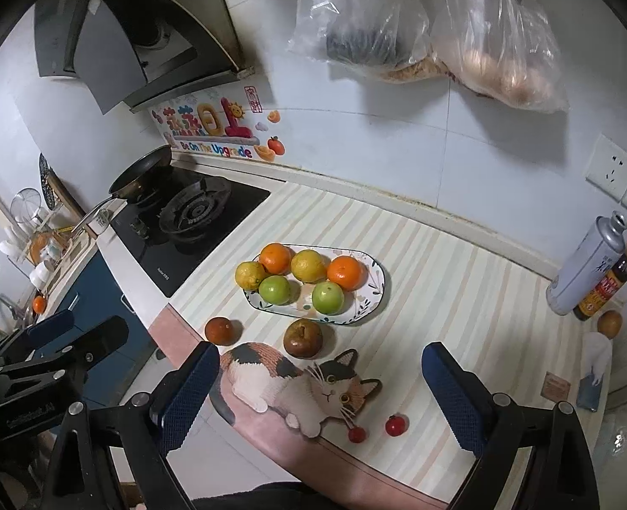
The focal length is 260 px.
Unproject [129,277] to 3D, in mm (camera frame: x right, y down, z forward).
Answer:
(-562, 59, 653)

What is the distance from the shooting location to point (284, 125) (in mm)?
600

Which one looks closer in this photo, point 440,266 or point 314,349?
point 314,349

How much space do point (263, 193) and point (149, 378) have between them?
1357 mm

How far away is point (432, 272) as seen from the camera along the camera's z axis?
0.476 meters

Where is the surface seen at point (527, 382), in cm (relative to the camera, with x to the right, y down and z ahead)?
(36.9, 21.3, 29.6)

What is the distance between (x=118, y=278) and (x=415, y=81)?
93.1 centimetres

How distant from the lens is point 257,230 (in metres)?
0.645

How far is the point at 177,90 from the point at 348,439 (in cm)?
89.7

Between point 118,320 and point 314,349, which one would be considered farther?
point 314,349

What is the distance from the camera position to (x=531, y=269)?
0.420m

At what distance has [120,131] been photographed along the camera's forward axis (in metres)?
0.862

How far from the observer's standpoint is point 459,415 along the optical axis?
0.221 ft

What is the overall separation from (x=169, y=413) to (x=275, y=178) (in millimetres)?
772

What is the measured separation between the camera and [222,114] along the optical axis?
0.691 meters

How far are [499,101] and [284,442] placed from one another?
629 mm

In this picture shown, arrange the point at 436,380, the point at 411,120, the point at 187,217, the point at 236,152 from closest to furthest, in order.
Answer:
the point at 436,380, the point at 411,120, the point at 187,217, the point at 236,152

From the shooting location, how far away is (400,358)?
1.274 feet

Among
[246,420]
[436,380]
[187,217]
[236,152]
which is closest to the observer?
[436,380]

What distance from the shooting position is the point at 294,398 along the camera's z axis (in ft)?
1.246

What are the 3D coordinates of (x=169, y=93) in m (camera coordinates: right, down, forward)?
(-0.435, -0.494, 0.590)

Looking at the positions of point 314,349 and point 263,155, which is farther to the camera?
point 263,155

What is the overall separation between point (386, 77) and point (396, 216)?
0.328 metres
